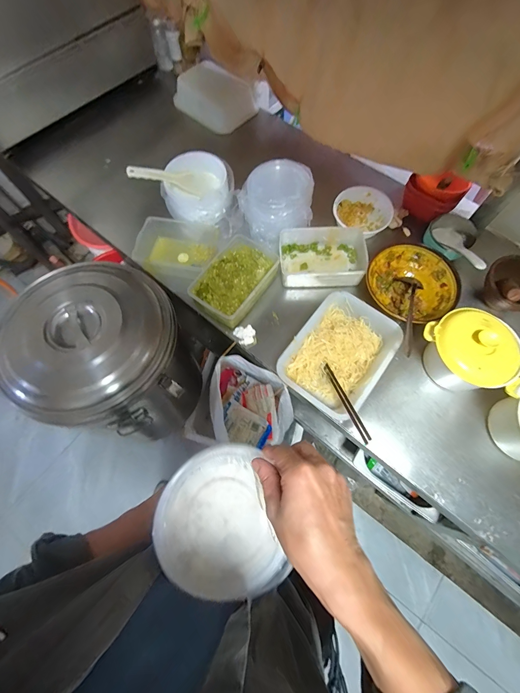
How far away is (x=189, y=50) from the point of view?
1090 millimetres

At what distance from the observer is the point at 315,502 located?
263 mm

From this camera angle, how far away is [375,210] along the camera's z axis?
3.042 ft

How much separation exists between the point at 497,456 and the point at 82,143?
167.7cm

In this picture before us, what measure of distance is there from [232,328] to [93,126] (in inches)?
41.04

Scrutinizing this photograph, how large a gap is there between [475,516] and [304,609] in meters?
0.443

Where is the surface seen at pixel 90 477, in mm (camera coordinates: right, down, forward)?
(-784, 608, 1403)

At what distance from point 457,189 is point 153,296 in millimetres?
832

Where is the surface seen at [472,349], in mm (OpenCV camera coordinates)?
(448, 7, 638)

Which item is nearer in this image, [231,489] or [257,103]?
[231,489]

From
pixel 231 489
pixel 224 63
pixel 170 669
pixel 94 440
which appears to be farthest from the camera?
pixel 94 440

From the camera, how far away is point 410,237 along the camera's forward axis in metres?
0.913

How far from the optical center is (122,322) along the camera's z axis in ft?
2.330

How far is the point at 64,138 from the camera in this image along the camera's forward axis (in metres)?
1.107

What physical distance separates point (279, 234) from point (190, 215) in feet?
0.866

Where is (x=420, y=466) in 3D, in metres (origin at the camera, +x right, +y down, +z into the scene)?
(0.356, 0.268, 0.673)

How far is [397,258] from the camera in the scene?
81.0 centimetres

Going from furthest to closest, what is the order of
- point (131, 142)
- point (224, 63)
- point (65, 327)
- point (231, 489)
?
point (131, 142)
point (224, 63)
point (65, 327)
point (231, 489)

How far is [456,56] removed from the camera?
0.631 m

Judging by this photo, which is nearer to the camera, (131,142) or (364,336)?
(364,336)

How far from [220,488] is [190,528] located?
5.6 cm

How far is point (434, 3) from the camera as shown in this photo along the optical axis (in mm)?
602

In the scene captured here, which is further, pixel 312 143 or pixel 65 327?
pixel 312 143
